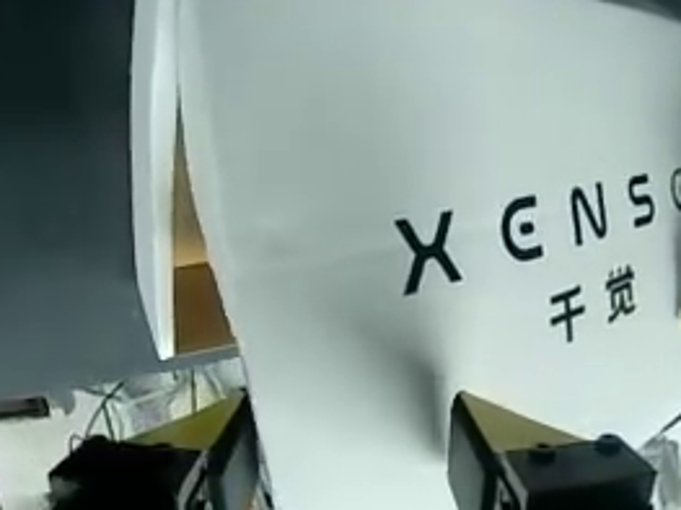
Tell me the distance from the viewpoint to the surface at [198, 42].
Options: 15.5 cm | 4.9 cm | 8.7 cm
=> 8.7 cm
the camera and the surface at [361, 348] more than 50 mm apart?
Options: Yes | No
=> Yes
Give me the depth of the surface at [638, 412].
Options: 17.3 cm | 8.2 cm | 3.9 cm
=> 17.3 cm
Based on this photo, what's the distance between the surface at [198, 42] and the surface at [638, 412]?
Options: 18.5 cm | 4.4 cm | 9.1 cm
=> 18.5 cm
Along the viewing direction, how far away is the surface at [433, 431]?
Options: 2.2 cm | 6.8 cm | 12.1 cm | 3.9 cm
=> 12.1 cm
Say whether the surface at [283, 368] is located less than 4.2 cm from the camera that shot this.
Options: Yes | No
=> No
